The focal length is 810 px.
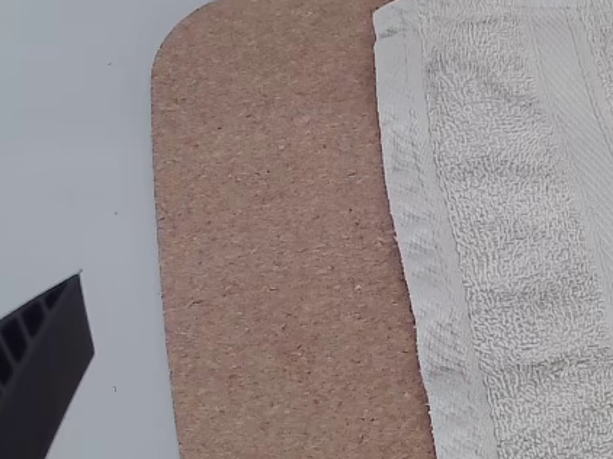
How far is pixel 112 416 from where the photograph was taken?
0.832ft

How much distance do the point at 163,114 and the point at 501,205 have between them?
4.98 inches

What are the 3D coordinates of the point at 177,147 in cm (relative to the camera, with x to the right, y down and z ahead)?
(-4.7, -2.9, 28.5)

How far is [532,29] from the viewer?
0.291m

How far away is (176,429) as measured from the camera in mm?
250

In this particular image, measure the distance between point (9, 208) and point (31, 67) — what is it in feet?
0.206

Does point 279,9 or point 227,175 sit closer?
point 227,175

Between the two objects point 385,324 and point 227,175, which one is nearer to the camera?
point 385,324

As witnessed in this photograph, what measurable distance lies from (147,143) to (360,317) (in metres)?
0.102

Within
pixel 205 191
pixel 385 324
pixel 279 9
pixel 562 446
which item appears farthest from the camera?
pixel 279 9

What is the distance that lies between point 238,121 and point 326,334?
0.085 m

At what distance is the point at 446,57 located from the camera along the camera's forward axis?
287 millimetres

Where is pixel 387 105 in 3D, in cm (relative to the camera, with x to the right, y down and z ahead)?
(2.8, -4.4, 28.3)

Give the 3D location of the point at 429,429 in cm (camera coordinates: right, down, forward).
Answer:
(3.8, 6.3, 24.3)

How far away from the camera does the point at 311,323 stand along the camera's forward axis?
0.848 feet

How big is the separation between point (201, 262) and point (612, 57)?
17.2 cm

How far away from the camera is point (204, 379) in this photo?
0.835ft

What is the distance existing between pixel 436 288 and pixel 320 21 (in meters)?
0.115

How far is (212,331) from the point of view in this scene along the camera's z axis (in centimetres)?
26.0

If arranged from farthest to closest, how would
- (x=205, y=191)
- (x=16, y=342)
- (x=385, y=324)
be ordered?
1. (x=205, y=191)
2. (x=385, y=324)
3. (x=16, y=342)

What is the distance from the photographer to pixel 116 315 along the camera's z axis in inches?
10.48

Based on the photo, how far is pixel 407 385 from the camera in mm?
248

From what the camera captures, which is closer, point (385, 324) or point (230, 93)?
point (385, 324)
